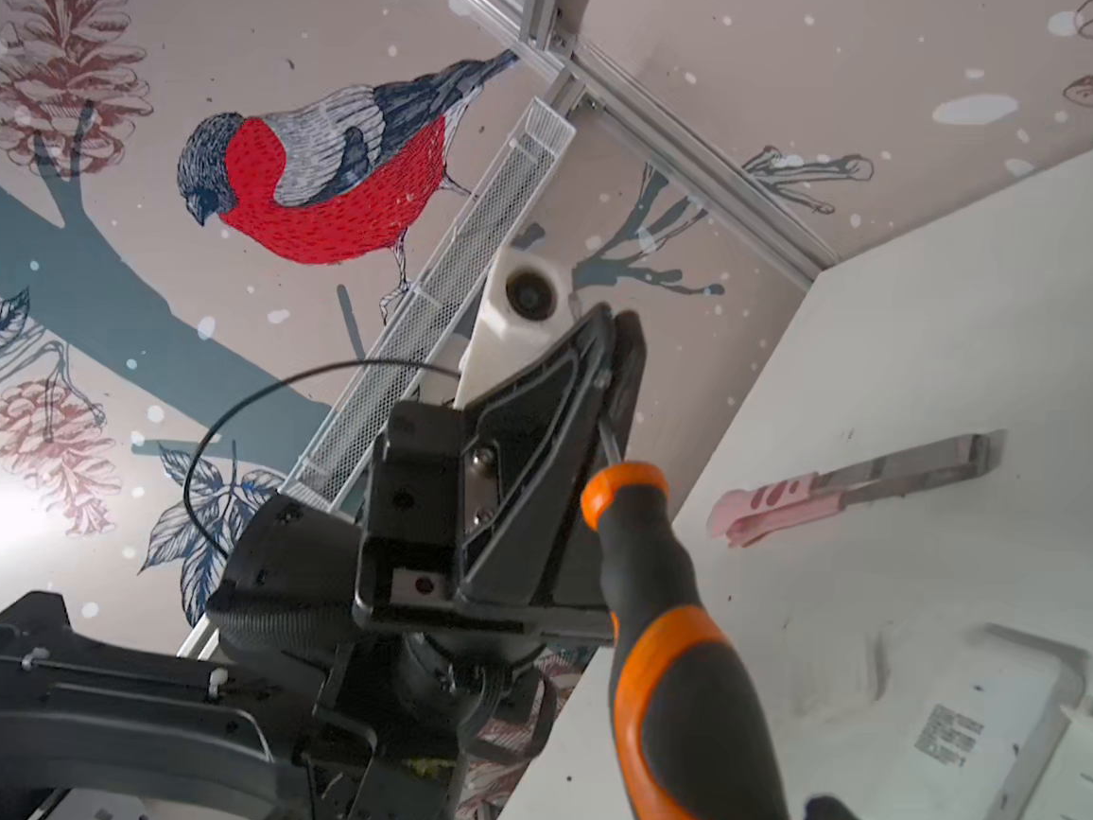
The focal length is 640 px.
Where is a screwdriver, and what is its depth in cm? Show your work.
Position in the image: (689, 726)
Edge pixels: (610, 692), (740, 659)
Size in the image = sqrt((740 - 610)**2 + (692 - 659)**2) = 134 px
Physical size ~ 2.1 cm
Distance from the camera = focal length * physical size / size in the image = 640 * 2.1 / 134 = 10.0 cm
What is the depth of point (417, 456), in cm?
20.8
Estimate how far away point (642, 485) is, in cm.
13.7
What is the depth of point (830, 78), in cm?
56.7
